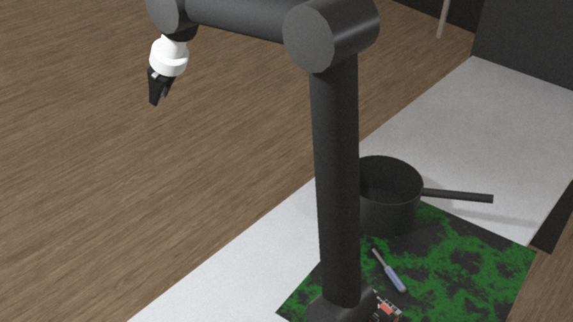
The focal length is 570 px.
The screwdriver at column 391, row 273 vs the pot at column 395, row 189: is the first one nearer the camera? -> Yes
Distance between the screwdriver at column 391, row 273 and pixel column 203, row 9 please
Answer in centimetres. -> 75
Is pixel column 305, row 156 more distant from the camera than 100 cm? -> Yes
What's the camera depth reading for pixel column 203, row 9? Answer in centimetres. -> 92
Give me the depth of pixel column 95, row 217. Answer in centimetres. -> 251
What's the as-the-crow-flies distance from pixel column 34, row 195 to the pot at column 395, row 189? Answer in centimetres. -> 179
